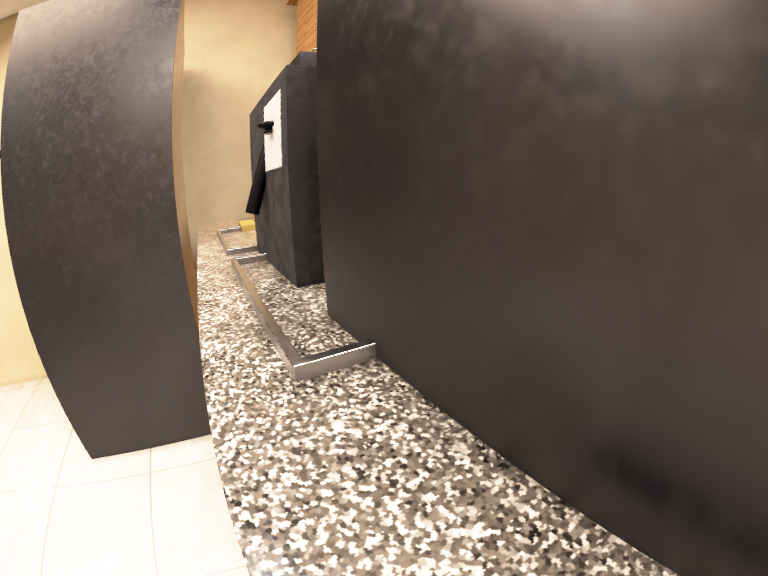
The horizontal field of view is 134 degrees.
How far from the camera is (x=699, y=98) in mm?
75

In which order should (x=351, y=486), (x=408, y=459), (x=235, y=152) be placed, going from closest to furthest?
(x=351, y=486)
(x=408, y=459)
(x=235, y=152)

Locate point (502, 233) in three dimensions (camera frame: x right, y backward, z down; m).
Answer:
(0.074, -0.194, -0.034)

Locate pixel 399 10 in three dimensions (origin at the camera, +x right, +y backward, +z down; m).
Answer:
(0.014, -0.218, -0.246)

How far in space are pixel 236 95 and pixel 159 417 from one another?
7.083 ft

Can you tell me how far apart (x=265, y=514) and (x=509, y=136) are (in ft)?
0.949

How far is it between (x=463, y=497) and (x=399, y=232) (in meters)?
0.224

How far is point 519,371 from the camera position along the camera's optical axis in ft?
0.656

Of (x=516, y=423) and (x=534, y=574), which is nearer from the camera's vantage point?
(x=534, y=574)

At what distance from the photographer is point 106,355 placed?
104.8cm

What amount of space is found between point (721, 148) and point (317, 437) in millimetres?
323

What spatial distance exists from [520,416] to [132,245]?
54.98 inches

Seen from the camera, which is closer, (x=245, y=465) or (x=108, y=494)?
(x=245, y=465)

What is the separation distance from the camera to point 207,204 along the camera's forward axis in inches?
82.34

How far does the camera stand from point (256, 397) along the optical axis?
1.000ft

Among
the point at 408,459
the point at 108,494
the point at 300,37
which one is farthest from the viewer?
the point at 300,37

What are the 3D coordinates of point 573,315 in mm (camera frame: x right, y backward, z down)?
(104, -160, 15)

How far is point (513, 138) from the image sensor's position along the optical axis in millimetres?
169

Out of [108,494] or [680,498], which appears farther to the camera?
[108,494]

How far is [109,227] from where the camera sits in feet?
3.144

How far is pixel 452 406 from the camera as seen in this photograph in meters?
0.270

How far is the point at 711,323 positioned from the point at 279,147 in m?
0.671

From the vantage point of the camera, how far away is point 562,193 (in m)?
0.152
